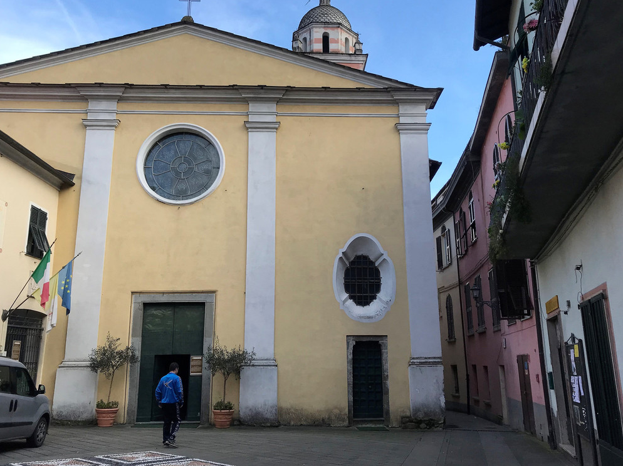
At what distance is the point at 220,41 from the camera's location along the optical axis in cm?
1688

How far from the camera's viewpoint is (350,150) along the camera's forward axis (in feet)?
52.6

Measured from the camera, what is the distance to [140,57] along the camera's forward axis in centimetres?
1669

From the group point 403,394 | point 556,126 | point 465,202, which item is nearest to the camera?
point 556,126

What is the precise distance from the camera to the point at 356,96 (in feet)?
53.4

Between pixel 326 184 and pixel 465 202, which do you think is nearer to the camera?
pixel 326 184

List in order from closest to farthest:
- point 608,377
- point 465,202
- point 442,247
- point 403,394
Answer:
point 608,377 → point 403,394 → point 465,202 → point 442,247

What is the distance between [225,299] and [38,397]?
5.49 metres

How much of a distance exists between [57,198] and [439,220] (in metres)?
16.5

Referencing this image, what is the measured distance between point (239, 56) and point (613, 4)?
13.8 m

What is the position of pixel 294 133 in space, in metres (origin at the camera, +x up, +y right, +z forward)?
(2.84, -0.47, 16.16)

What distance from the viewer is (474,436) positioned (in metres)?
13.5

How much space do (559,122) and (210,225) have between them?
1078cm

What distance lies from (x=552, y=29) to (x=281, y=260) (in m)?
10.3

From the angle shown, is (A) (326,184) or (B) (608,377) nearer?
(B) (608,377)

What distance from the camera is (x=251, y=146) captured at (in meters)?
15.9

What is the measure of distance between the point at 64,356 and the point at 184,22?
1002 cm

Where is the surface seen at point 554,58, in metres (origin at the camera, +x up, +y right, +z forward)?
(1.57, 2.19, 5.08)

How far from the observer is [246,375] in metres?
14.2

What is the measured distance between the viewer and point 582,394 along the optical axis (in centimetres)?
865

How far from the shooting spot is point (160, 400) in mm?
10285

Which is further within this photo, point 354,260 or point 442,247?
point 442,247

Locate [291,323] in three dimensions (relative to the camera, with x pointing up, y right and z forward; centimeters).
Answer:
(-234, -51, 1471)
